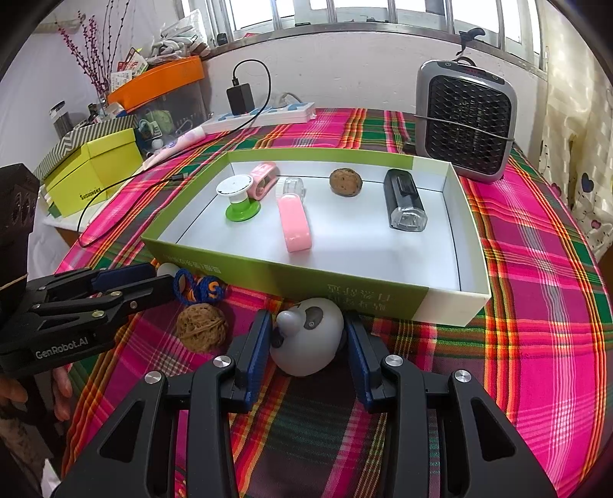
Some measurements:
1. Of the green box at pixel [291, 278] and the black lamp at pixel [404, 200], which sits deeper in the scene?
the black lamp
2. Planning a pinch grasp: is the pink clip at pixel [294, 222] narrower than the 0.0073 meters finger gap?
no
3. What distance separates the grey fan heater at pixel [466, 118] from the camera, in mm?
166 millimeters
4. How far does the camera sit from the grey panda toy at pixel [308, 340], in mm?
104 millimeters
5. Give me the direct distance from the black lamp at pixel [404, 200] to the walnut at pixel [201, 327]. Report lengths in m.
0.16 meters
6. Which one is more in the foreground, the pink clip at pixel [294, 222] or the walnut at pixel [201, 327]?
the walnut
